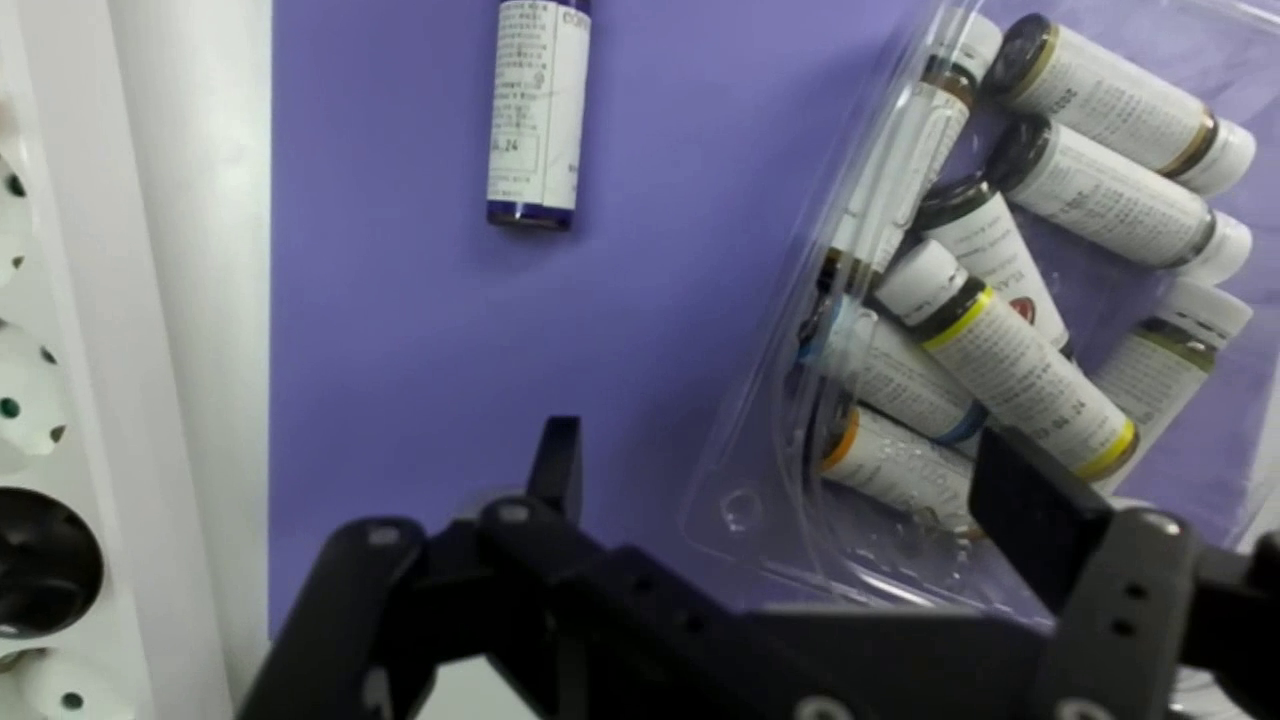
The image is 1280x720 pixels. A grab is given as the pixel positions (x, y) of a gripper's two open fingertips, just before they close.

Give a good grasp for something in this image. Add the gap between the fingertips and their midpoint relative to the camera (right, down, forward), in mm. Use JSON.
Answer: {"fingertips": [[939, 419], [1053, 299]], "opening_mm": 45, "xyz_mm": [98, -1, 205]}

